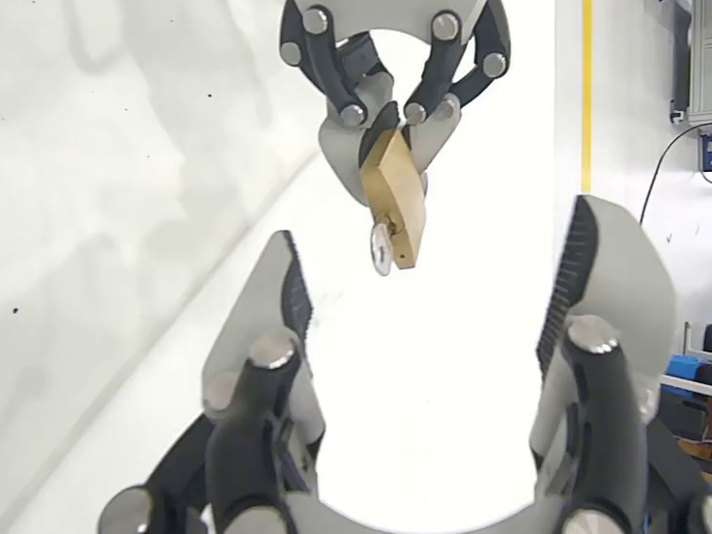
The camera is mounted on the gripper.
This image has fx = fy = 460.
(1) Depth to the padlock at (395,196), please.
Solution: 172 mm
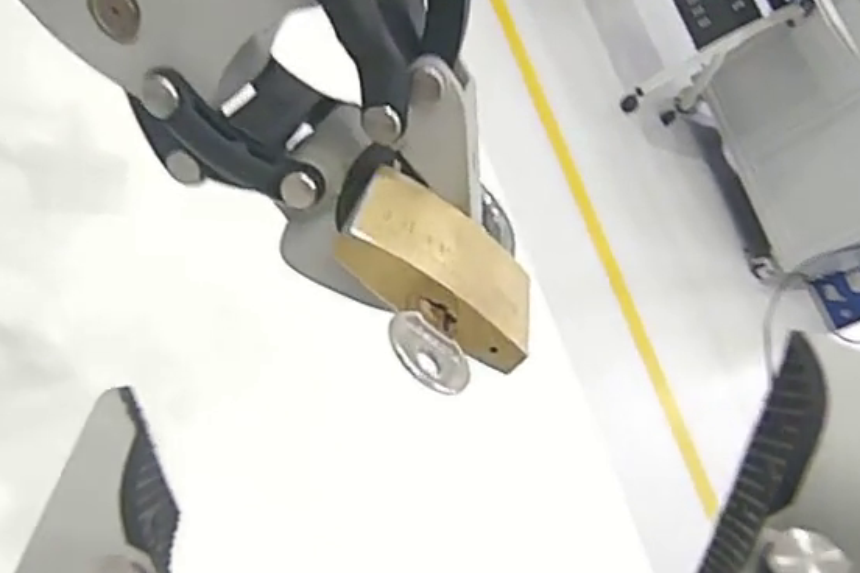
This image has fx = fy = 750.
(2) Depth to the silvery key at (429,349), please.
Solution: 173 mm
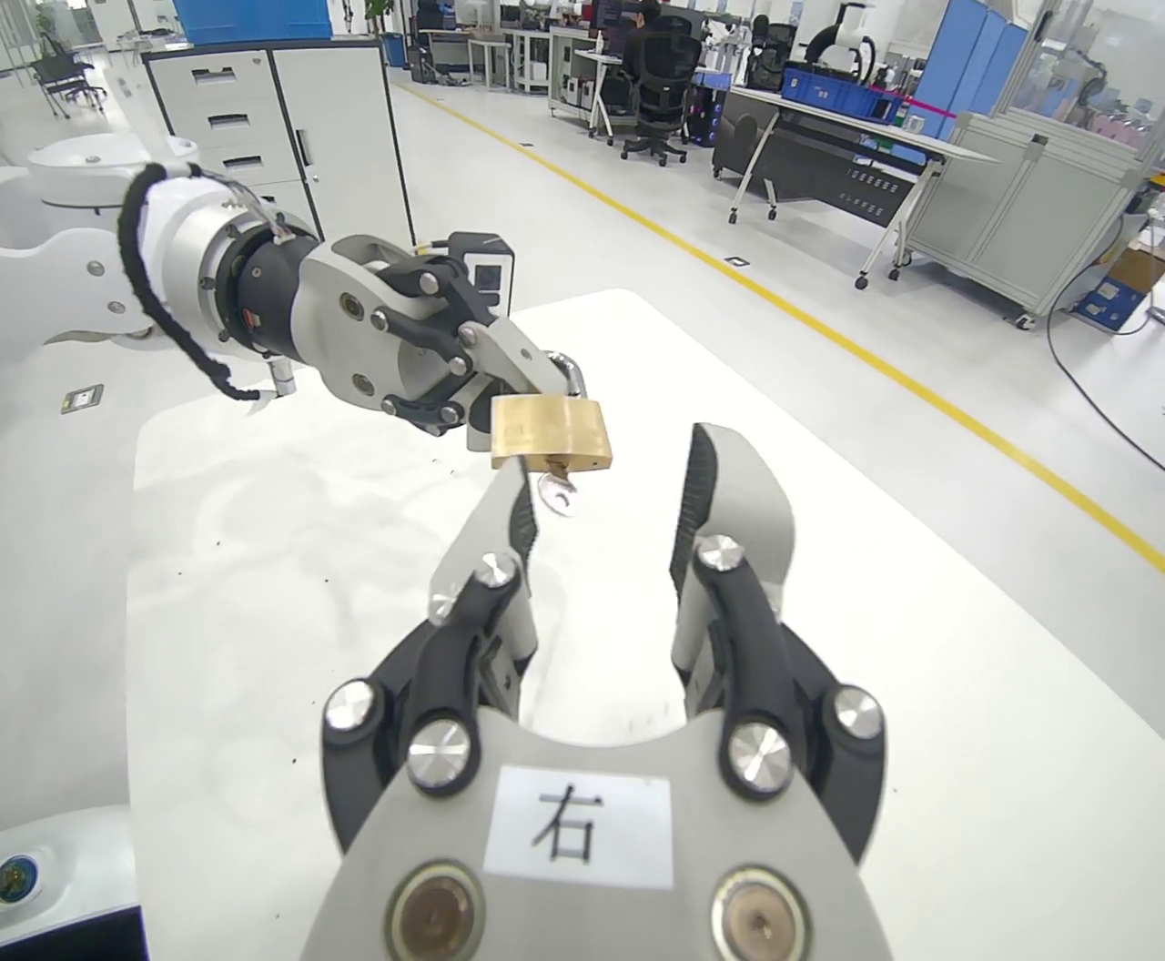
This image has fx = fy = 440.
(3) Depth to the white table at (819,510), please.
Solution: 387 mm
